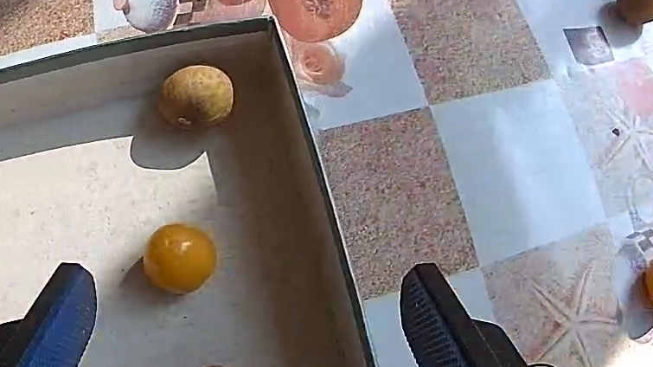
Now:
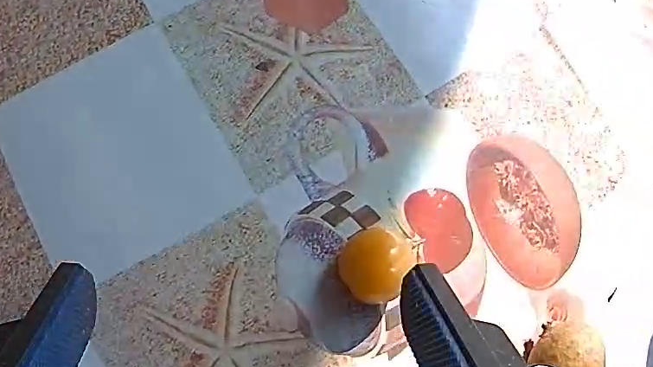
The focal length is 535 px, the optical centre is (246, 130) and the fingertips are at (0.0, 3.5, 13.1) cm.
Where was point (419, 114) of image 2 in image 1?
out of view
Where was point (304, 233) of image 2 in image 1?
[628, 252]
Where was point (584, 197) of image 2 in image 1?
out of view
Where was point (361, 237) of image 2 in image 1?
out of view
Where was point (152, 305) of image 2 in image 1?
[537, 281]
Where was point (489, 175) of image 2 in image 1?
out of view
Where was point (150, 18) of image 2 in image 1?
[550, 74]
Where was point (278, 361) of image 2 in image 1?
[601, 337]
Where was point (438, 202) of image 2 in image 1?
out of view
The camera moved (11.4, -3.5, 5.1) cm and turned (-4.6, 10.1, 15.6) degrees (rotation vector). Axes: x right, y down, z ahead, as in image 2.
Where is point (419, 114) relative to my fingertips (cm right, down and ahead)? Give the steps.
Same point in image 1: out of view, so can't triangulate
Depth ≈ 16.5 cm
Right of the camera ≈ 5.5 cm
Down from the camera ≈ -0.5 cm
From the fingertips = (right, down, depth) - fingertips = (5.5, -0.5, 16.5) - (0.0, 3.5, 13.1) = (5.5, -4.0, 3.4) cm
Would closing now pinch that exact spot? no
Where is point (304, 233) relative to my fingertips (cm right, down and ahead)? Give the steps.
Same point in image 1: (628, 252)
Lens distortion: too large to triangulate
Depth ≈ 15.3 cm
Right of the camera = (x - centre x) × depth / focal length = (304 - 246) × 15.3 / 535 = 1.7 cm
Down from the camera = (y - centre y) × depth / focal length = (233 - 130) × 15.3 / 535 = 2.9 cm
From the fingertips = (right, down, depth) - fingertips = (1.7, 2.9, 15.3) - (0.0, 3.5, 13.1) = (1.7, -0.6, 2.2) cm
Would closing now pinch that exact spot? no
